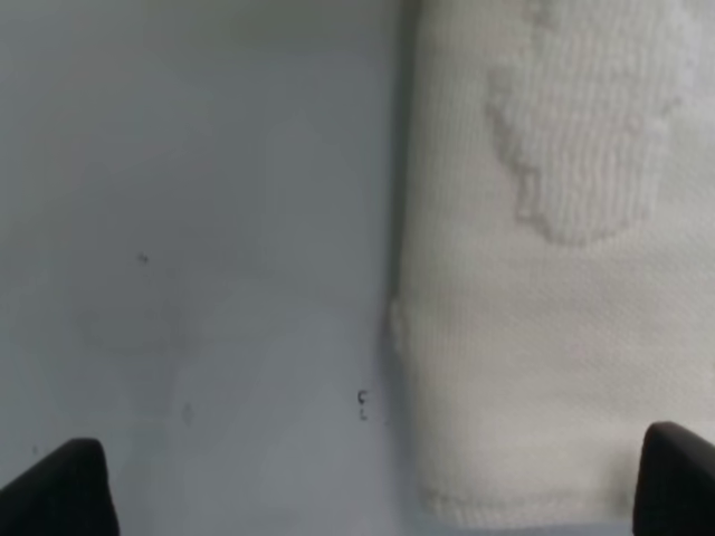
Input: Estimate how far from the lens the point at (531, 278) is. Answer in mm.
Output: roughly 128 millimeters
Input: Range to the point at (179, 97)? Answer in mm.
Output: roughly 126 millimeters
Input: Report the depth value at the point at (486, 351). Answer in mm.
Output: roughly 132 millimeters
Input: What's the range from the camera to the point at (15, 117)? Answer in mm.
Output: roughly 129 millimeters
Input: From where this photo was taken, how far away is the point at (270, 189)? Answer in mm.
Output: roughly 131 millimeters
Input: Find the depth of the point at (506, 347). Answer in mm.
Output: roughly 132 millimeters
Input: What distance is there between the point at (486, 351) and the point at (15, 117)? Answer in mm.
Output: roughly 100 millimeters
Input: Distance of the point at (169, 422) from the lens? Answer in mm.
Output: roughly 151 millimeters
